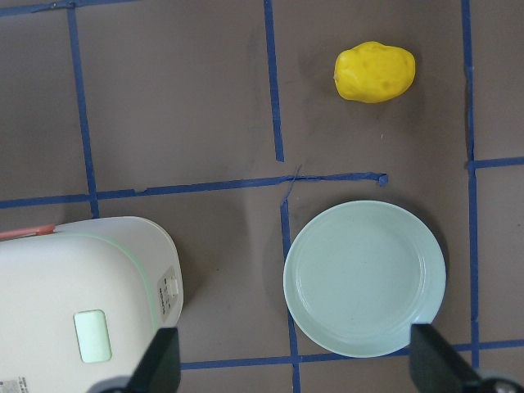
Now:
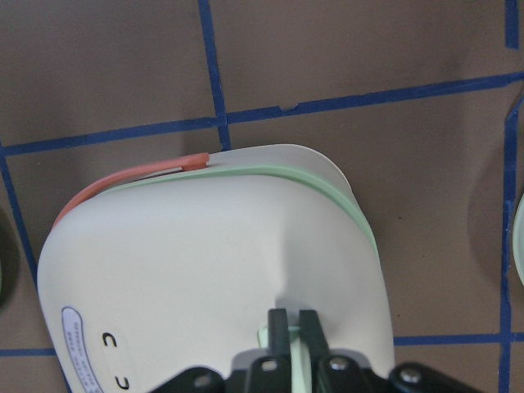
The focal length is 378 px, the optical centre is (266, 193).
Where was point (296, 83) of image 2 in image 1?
[145, 174]
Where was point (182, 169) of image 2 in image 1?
[36, 234]
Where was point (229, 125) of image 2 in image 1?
[98, 200]
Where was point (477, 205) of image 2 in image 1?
[267, 261]
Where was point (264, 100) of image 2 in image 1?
[123, 184]
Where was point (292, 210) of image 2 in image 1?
[87, 260]
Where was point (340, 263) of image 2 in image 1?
[114, 291]
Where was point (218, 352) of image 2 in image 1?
[38, 346]
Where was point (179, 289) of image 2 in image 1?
[18, 306]
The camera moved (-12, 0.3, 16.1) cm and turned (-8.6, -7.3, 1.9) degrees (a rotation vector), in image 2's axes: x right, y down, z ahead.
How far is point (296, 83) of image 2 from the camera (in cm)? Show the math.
Match in image 1: (145, 174)
Lens distortion: small
With the camera's turn undone = (145, 174) rotated by (8.6, 7.3, -1.9) degrees = (193, 121)
Disparity in x = 193 - 296 = -103 px
Pixels from centre = 193 - 266 = -73 px
Depth = (focal length * move right - pixels from centre * move ahead) / disparity = (378 * (-12) - (-73) * 16.1) / (-103) = (-4536 - (-1175.3)) / (-103) = -3360.7 / (-103) = 32.6 cm
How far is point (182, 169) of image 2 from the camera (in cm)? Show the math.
Match in image 1: (36, 234)
Lens distortion: small
With the camera's turn undone = (36, 234) rotated by (8.6, 7.3, -1.9) degrees = (99, 183)
Disparity in x = 99 - 182 = -83 px
Pixels from centre = 99 - 266 = -167 px
Depth = (focal length * move right - pixels from centre * move ahead) / disparity = (378 * (-12) - (-167) * 16.1) / (-83) = (-4536 - (-2688.7)) / (-83) = -1847.3 / (-83) = 22.3 cm
